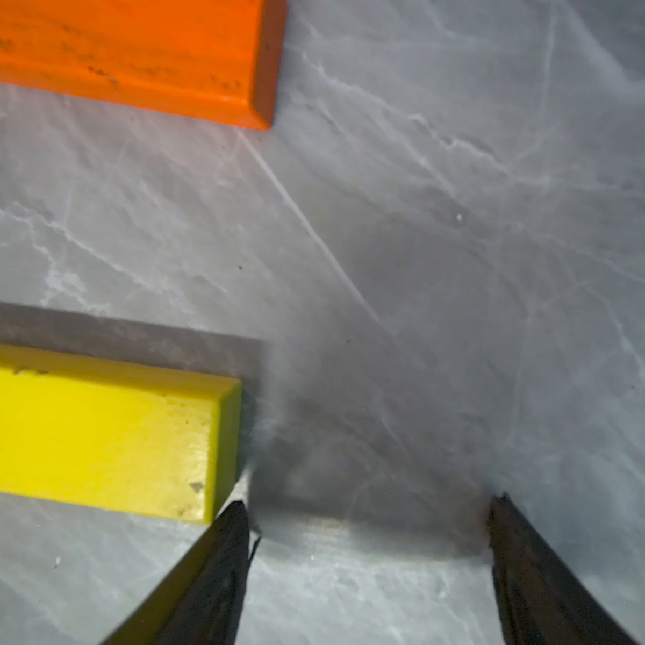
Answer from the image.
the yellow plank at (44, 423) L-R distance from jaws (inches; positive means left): +3.2
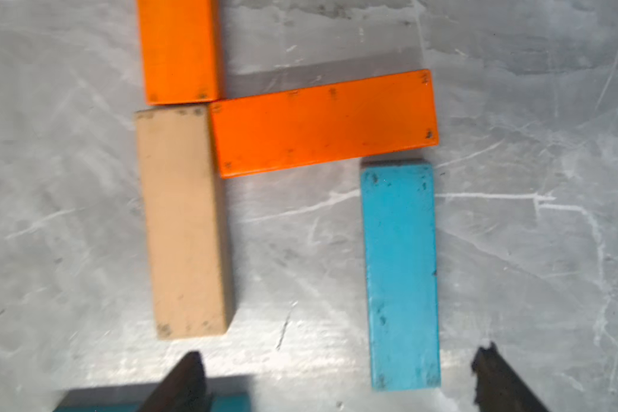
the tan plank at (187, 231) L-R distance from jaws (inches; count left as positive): +2.6
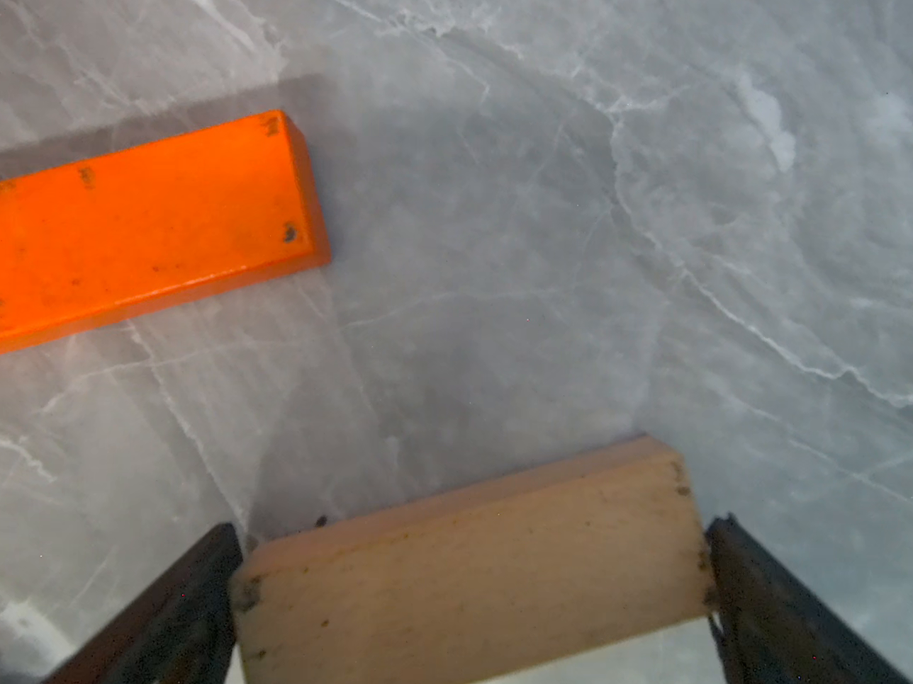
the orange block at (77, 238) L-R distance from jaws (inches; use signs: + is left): +3.2
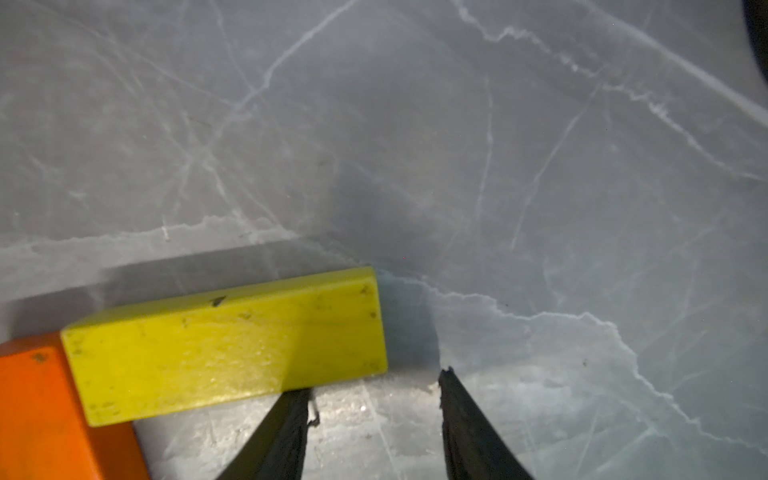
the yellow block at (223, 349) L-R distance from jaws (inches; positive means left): +1.8
